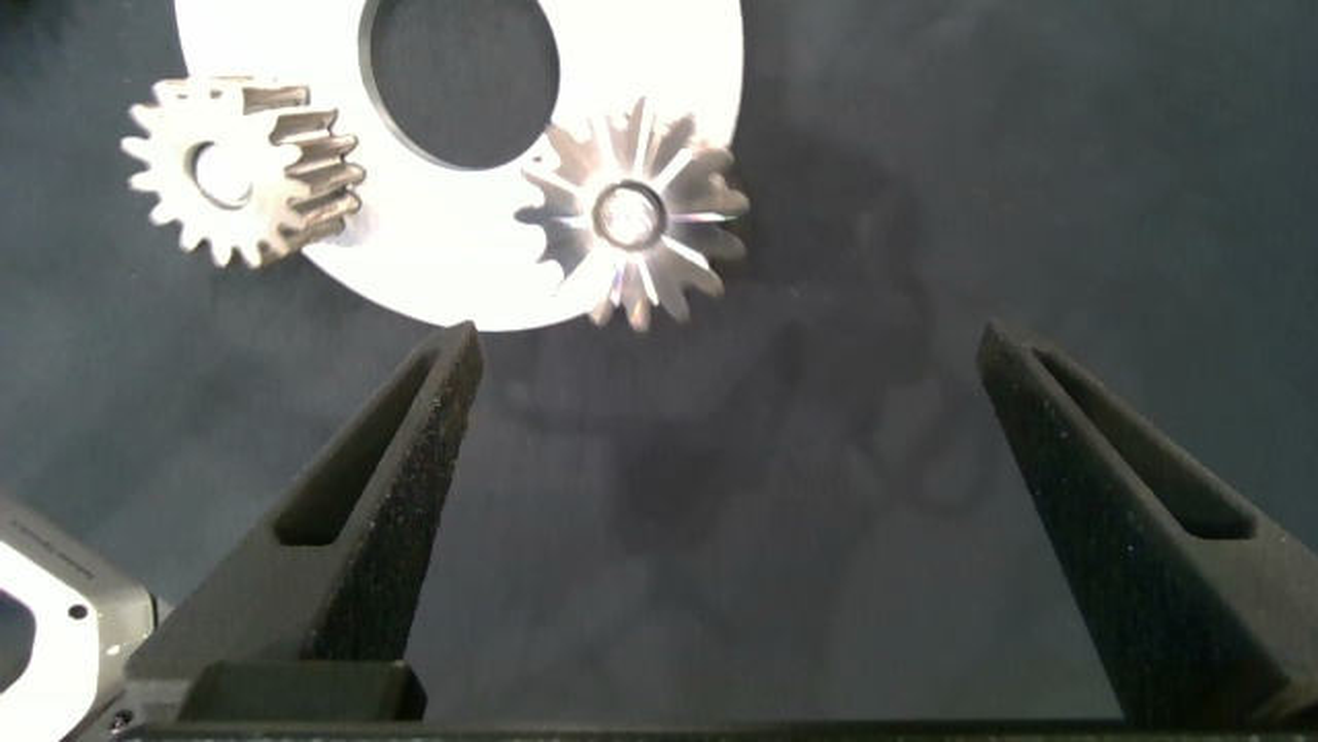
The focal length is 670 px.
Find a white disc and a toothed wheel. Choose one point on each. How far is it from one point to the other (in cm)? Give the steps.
White disc: at (437, 254), depth ≈ 18.1 cm
Toothed wheel: at (643, 198), depth ≈ 13.8 cm
Gap in the image plane ≈ 5.8 cm
Depth gap = 18.1 − 13.8 = 4.3 cm
Straight-line distance = √(gap in the image plane² + depth gap²) = √(5.8² + 4.3²) = 7.2 cm
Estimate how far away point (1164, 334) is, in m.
0.188
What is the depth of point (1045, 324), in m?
0.189
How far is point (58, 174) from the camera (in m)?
0.187
